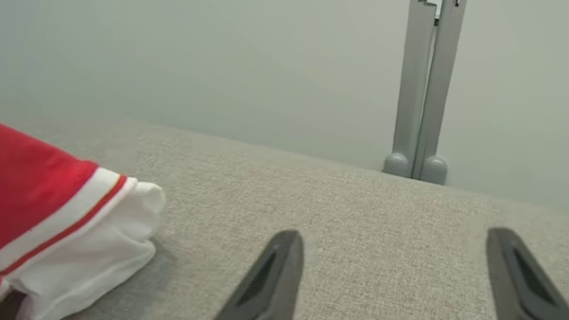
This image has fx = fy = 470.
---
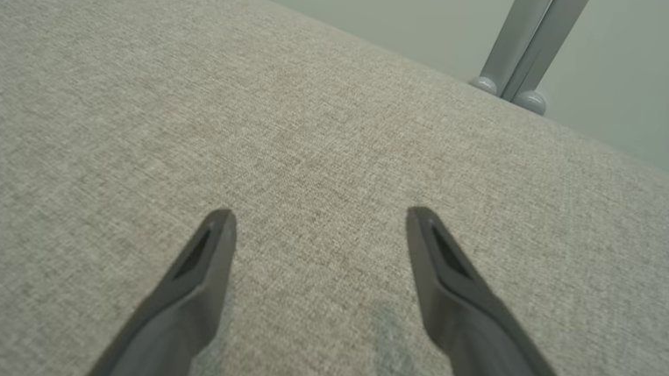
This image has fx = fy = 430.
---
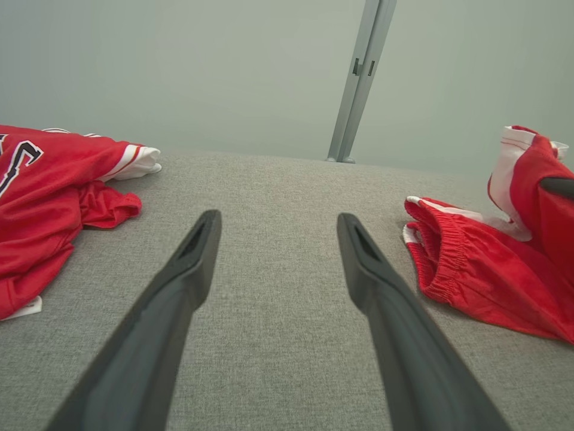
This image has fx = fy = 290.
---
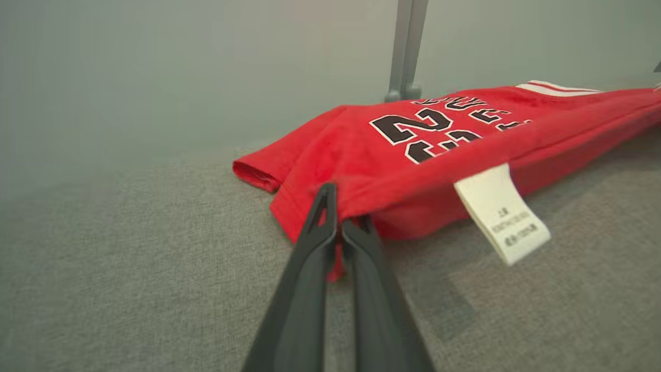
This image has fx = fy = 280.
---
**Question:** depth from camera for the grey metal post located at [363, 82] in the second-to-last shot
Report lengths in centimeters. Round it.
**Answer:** about 71 cm

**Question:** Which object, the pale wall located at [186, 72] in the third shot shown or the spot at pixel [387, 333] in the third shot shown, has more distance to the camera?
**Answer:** the pale wall located at [186, 72] in the third shot shown

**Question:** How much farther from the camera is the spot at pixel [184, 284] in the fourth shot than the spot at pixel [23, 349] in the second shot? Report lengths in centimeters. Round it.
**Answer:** 6 cm

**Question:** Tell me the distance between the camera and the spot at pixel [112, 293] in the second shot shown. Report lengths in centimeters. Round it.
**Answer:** about 11 cm

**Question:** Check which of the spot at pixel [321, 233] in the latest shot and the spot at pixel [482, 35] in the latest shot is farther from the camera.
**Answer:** the spot at pixel [482, 35] in the latest shot

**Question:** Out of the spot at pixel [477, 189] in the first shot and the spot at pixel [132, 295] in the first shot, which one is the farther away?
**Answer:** the spot at pixel [477, 189] in the first shot

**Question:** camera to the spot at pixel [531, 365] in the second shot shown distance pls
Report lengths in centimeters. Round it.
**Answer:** about 7 cm

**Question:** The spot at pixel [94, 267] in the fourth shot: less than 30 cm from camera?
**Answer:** yes

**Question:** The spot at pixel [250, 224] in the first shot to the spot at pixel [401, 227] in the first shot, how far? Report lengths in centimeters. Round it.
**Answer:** about 11 cm

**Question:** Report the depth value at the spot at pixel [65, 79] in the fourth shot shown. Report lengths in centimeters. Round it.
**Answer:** about 41 cm

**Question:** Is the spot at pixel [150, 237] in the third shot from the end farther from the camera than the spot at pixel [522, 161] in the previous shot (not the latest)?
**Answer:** no

